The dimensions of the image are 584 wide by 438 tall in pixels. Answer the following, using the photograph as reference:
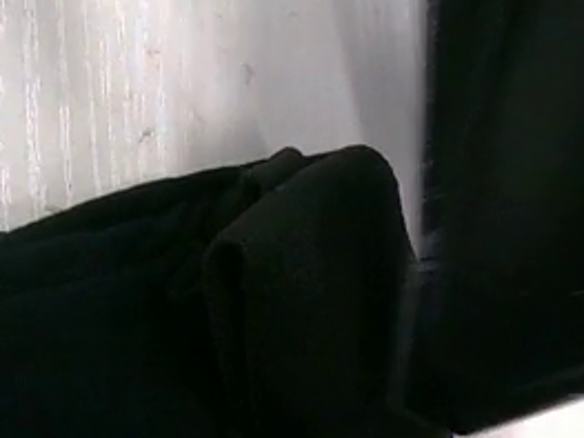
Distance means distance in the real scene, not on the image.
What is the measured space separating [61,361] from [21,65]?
0.045m

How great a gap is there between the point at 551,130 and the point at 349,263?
65 mm

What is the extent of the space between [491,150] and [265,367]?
64mm

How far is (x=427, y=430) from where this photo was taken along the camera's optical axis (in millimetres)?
151

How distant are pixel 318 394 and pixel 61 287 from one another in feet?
0.144

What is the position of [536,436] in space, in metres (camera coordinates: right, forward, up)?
(0.056, 0.190, -0.050)

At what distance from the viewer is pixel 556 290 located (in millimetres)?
98

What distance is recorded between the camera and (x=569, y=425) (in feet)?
0.646

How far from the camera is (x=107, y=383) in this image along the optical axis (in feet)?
0.461

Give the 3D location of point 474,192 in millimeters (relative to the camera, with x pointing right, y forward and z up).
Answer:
(21, 99, 3)

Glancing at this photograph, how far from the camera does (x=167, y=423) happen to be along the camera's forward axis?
144 mm

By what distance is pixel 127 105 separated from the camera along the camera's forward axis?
150 mm

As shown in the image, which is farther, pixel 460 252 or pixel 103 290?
pixel 103 290

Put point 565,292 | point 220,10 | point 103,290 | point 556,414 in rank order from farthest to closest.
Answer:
1. point 556,414
2. point 220,10
3. point 103,290
4. point 565,292

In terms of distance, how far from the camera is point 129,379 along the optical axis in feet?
0.467

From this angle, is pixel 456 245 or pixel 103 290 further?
pixel 103 290

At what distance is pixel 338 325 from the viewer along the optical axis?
0.485 feet

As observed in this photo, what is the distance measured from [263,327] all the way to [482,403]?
45mm

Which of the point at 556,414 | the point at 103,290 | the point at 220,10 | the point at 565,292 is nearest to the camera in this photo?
the point at 565,292

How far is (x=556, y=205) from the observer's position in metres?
0.093

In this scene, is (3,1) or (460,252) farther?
(3,1)

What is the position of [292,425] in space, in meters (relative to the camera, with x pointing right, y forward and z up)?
(0.000, 0.146, -0.035)

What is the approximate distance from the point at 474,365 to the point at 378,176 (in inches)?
2.04
